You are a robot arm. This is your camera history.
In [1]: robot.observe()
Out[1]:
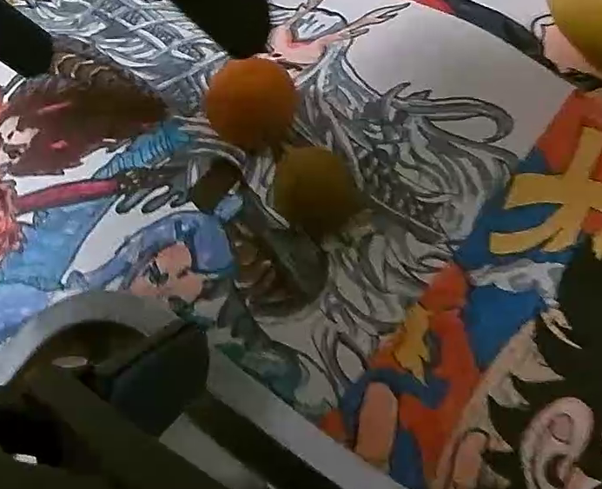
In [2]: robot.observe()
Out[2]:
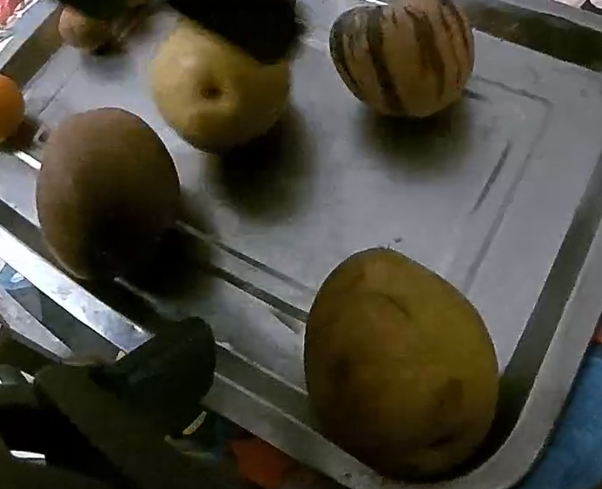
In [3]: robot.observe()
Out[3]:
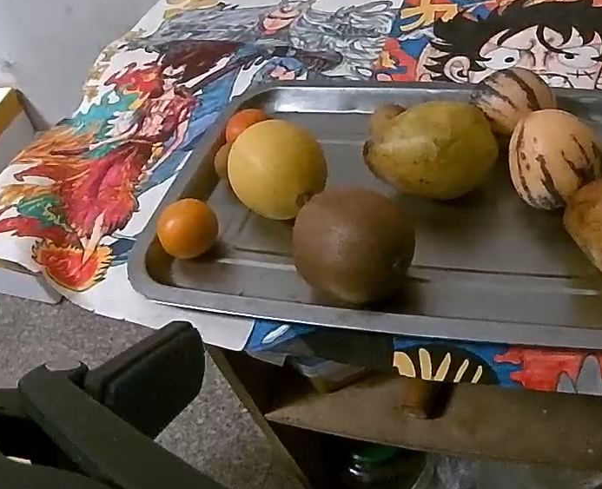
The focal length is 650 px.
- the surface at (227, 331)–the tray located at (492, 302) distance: 13 cm
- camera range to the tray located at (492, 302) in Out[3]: 30 cm
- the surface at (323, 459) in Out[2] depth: 18 cm
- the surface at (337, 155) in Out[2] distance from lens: 25 cm
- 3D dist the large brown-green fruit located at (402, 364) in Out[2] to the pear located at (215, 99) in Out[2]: 13 cm
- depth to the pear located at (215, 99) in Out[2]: 22 cm
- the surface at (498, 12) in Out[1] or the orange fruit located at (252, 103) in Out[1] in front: the orange fruit located at (252, 103) in Out[1]
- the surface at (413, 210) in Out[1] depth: 22 cm
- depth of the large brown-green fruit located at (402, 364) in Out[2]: 13 cm
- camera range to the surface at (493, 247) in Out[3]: 33 cm
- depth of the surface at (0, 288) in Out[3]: 131 cm
